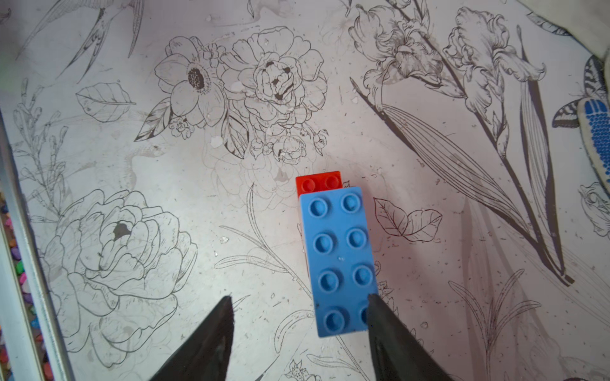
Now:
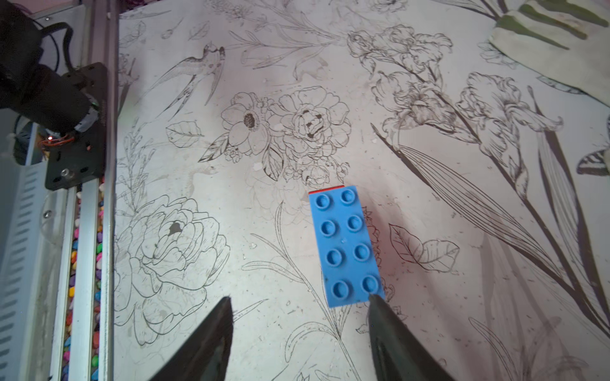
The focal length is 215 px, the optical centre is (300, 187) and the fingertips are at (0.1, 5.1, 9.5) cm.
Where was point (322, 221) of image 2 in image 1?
[317, 234]
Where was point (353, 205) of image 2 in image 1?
[356, 214]
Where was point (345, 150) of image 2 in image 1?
[322, 114]
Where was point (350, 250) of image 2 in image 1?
[349, 271]
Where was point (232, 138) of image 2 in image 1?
[176, 105]
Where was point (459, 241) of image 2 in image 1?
[442, 208]
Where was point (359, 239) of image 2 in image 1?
[360, 259]
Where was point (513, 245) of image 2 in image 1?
[490, 206]
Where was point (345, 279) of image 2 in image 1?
[342, 308]
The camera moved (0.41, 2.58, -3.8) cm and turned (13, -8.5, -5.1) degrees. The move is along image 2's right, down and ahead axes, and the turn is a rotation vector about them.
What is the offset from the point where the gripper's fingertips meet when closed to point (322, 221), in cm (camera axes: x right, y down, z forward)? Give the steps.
Match in image 1: (317, 234)
Lens distortion: small
Corrected for the turn = (317, 234) rotated by (-13, 8.5, 5.1) degrees = (346, 294)
Shift in y = 294 - 221 = 73 px
Pixels from centre = 294 - 187 = 107 px
Depth = (focal length * move down - pixels from centre * move ahead) / shift = (215 * 2.58 - 107 * (-3.8)) / 73 = (554.7 - (-406.6)) / 73 = 961.3 / 73 = 13.2 cm
Right of the camera = (x - centre x) * depth / focal length = (322 - 300) * 13.2 / 215 = 1.4 cm
Down from the camera = (y - centre y) * depth / focal length = (221 - 187) * 13.2 / 215 = 2.1 cm
From the fingertips = (right, down, depth) - fingertips = (1.4, 2.1, 13.2) - (0.1, 5.1, 9.5) = (1.3, -3.0, 3.7) cm
Between the fingers? no
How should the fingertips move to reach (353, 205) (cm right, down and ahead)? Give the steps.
Match in image 1: (356, 214)
Lens distortion: small
Corrected for the turn = (356, 214) rotated by (-13, 8.5, 5.1) degrees = (391, 276)
Shift in y = 276 - 205 = 71 px
Pixels from centre = 276 - 187 = 89 px
Depth = (focal length * move down - pixels from centre * move ahead) / shift = (215 * 2.58 - 89 * (-3.8)) / 71 = (554.7 - (-338.2)) / 71 = 892.9 / 71 = 12.6 cm
Right of the camera = (x - centre x) * depth / focal length = (353 - 300) * 12.6 / 215 = 3.1 cm
Down from the camera = (y - centre y) * depth / focal length = (205 - 187) * 12.6 / 215 = 1.1 cm
From the fingertips = (right, down, depth) - fingertips = (3.1, 1.1, 12.6) - (0.1, 5.1, 9.5) = (3.0, -4.0, 3.1) cm
Between the fingers? no
